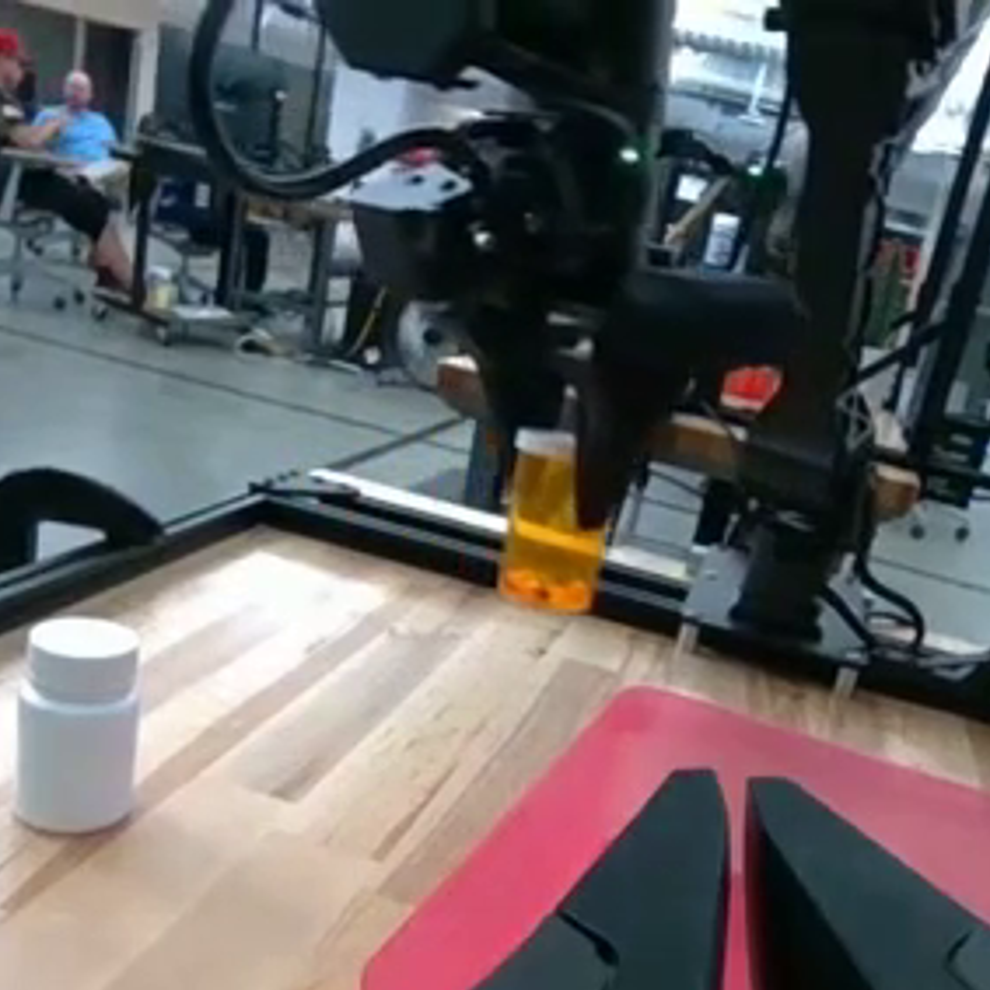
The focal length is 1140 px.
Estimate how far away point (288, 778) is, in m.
0.482
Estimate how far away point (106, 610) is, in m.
0.595
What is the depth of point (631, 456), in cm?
42.8
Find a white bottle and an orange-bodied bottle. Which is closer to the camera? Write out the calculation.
White bottle: at (78, 697), depth: about 39.3 cm
Orange-bodied bottle: at (550, 554), depth: about 45.5 cm
Depths: 39.3 < 45.5
Closer: white bottle
